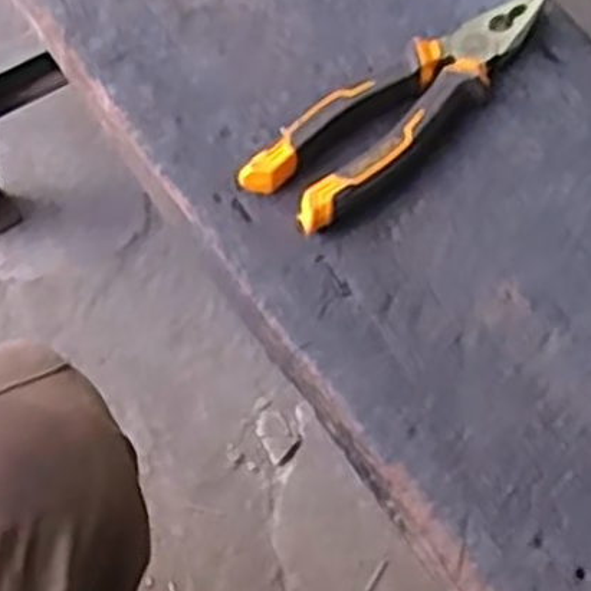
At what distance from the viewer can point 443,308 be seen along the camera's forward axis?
1.694 feet

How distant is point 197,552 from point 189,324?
22.4cm

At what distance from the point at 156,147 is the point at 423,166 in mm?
140

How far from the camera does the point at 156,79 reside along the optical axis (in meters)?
0.584

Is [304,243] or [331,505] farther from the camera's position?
[331,505]

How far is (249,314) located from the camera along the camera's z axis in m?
0.520

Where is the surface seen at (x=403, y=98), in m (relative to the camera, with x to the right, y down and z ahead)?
(0.055, -0.101, 0.562)

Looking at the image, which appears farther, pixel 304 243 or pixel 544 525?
pixel 304 243

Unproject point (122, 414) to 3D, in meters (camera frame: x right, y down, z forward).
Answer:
(-0.152, 0.105, 0.918)

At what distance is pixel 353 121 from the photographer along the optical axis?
56.1cm

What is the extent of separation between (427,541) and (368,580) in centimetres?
41.8

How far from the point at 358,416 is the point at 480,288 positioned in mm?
92

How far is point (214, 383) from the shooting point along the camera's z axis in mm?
947

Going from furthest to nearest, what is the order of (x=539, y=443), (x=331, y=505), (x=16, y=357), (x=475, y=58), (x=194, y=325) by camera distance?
(x=194, y=325) → (x=331, y=505) → (x=475, y=58) → (x=539, y=443) → (x=16, y=357)

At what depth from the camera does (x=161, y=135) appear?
56.4 cm

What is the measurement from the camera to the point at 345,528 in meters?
0.876

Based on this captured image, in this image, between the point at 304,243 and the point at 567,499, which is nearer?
the point at 567,499

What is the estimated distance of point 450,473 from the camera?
1.546ft

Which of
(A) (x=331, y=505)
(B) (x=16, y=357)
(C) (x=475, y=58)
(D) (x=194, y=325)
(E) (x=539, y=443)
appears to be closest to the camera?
(B) (x=16, y=357)

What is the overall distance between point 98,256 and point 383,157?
0.527m

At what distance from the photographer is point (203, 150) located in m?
0.559

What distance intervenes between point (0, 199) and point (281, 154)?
566 millimetres

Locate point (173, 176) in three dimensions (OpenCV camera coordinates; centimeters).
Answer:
(-6.4, -6.1, 55.3)
